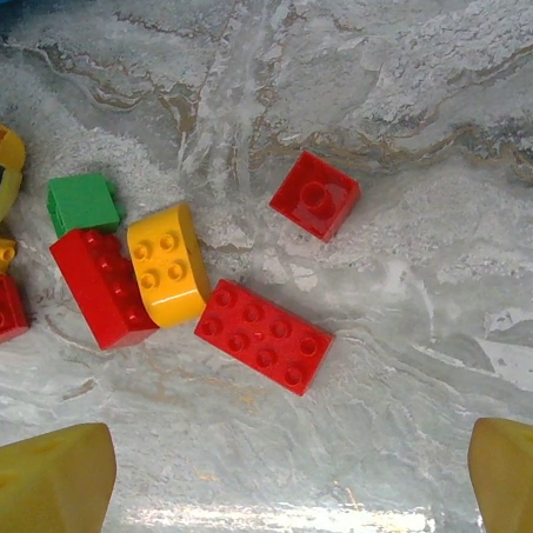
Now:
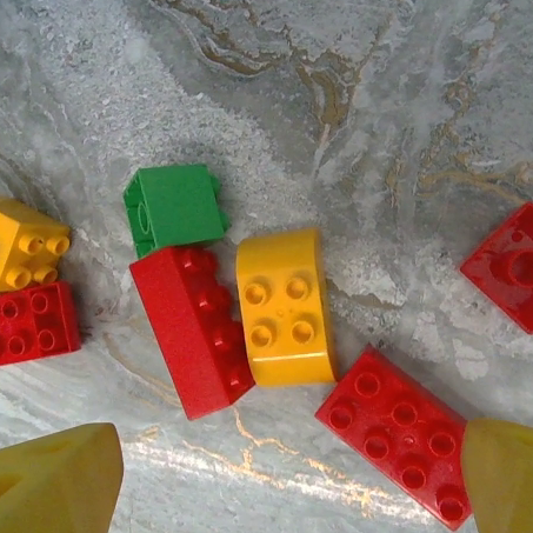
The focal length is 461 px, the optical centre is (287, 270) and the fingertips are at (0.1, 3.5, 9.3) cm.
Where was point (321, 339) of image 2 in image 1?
[190, 275]
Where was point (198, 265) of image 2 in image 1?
[99, 241]
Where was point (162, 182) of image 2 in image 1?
[68, 187]
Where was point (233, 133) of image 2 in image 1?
[121, 150]
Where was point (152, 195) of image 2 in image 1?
[61, 197]
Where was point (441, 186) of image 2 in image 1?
[265, 159]
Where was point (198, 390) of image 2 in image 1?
[105, 326]
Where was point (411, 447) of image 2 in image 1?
[260, 339]
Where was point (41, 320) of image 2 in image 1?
out of view
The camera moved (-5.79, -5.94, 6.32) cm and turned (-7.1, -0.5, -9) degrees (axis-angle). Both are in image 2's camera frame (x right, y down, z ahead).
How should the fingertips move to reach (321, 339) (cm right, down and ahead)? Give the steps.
Same point in image 1: (190, 275)
Lens distortion: small
Corrected for the turn = (190, 275) rotated by (7.1, 0.5, 9) degrees = (198, 203)
Shift in y = 203 − 339 = -136 px
Pixels from centre = 203 − 270 = -67 px
Depth = (focal length × move down − pixels from centre × move ahead) ÷ shift = (461 × (-5.94) − (-67) × 6.32) ÷ (-136) = (-2738.34 − (-423.44)) ÷ (-136) = -2314.9 ÷ (-136) = 17.0 cm
Right of the camera = (x − centre x) × depth ÷ focal length = (321 − 287) × 17.0 ÷ 461 = 1.3 cm
Down from the camera = (y − centre y) × depth ÷ focal length = (339 − 270) × 17.0 ÷ 461 = 2.5 cm
From the fingertips = (right, down, depth) − fingertips = (1.3, 2.5, 17.0) − (0.1, 3.5, 9.3) = (1.2, -1.0, 7.7) cm
Between the fingers? no
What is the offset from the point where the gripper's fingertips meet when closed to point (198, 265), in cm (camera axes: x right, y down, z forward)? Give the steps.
Same point in image 1: (99, 241)
Lens distortion: small
Corrected for the turn = (99, 241) rotated by (7.1, 0.5, 9) degrees = (112, 154)
Shift in y = 154 − 265 = -111 px
Pixels from centre = 154 − 270 = -116 px
Depth = (focal length × move down − pixels from centre × move ahead) ÷ shift = (461 × (-5.94) − (-116) × 6.32) ÷ (-111) = (-2738.34 − (-733.12)) ÷ (-111) = -2005.22 ÷ (-111) = 18.1 cm
Right of the camera = (x − centre x) × depth ÷ focal length = (198 − 287) × 18.1 ÷ 461 = -3.5 cm
Down from the camera = (y − centre y) × depth ÷ focal length = (265 − 270) × 18.1 ÷ 461 = -0.2 cm
From the fingertips = (right, down, depth) − fingertips = (-3.5, -0.2, 18.1) − (0.1, 3.5, 9.3) = (-3.6, -3.7, 8.8) cm
Between the fingers? no
